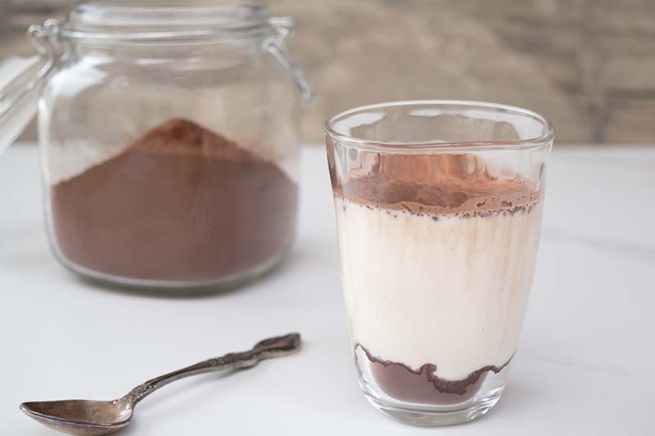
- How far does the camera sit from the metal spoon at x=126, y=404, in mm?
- 447 mm
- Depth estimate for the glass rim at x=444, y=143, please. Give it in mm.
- 418 mm
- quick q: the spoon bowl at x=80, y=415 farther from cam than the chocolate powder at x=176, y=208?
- No
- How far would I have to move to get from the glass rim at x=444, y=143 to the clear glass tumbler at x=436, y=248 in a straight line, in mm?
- 33 mm
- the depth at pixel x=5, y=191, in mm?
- 720 mm
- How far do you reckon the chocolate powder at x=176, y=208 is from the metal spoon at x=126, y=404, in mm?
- 109 mm
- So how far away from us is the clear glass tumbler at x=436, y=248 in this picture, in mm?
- 420 mm
